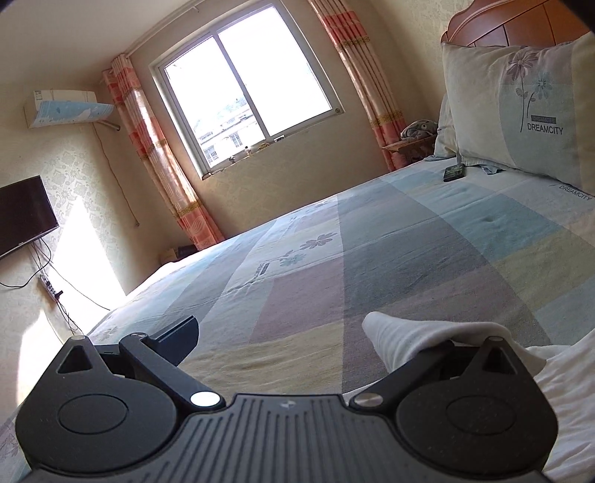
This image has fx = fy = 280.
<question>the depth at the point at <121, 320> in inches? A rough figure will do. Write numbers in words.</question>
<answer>thirty-seven inches</answer>
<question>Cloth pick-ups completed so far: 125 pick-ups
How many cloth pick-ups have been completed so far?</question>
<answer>125 pick-ups</answer>
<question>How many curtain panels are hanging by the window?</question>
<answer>There are two curtain panels.</answer>
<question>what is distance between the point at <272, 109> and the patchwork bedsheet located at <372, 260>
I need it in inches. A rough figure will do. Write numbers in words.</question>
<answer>eighty-four inches</answer>
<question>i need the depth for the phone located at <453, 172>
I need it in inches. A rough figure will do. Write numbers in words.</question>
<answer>thirty-one inches</answer>
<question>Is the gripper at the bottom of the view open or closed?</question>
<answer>It is open.</answer>
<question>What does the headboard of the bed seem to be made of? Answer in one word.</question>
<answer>Wood</answer>
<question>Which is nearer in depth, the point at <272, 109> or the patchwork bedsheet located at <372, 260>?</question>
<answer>the patchwork bedsheet located at <372, 260></answer>
